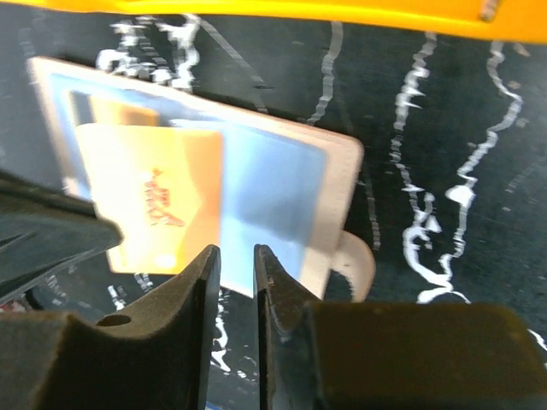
(1) How far away does pixel (x=398, y=39) sit from the point where this was shot?
(1) 8.0 inches (2) 4.3 inches
Solution: 2
(2) What's the camera depth reading for pixel (x=441, y=159)?
(1) 8.9 inches (2) 4.8 inches
Solution: 2
(3) Check whether pixel (x=302, y=344) lies at a greater depth than pixel (x=10, y=231).
(1) Yes (2) No
Solution: 2
(4) For this image, determine the depth of pixel (x=520, y=128).
(1) 2.7 inches (2) 4.2 inches
Solution: 2
(5) Pixel (x=102, y=289) is how far from the camera?
(1) 16.5 inches (2) 11.0 inches
Solution: 2
(6) Need depth of pixel (x=197, y=23) from the camera.
(1) 10.9 inches (2) 5.1 inches (3) 2.4 inches (4) 23.1 inches
Solution: 2
(7) How distant is pixel (x=10, y=231) from pixel (x=102, y=289)?
(1) 3.2 inches (2) 6.0 inches
Solution: 2
(8) Can you estimate how far pixel (x=398, y=39) is from pixel (x=197, y=23)?
(1) 1.3 inches (2) 2.7 inches (3) 5.7 inches
Solution: 2
